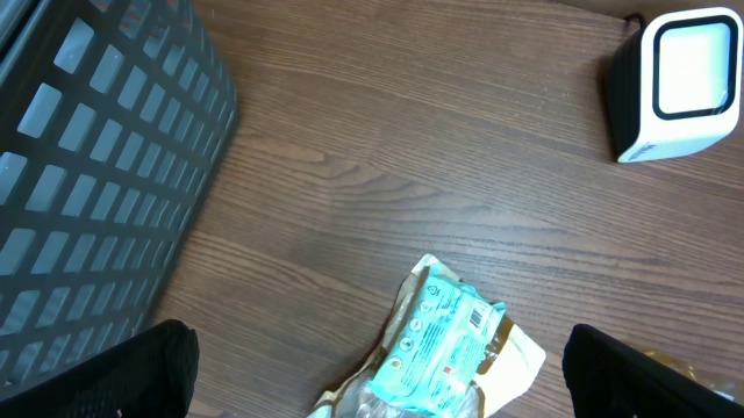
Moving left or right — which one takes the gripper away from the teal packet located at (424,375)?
Left.
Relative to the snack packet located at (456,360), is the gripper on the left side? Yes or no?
Yes.
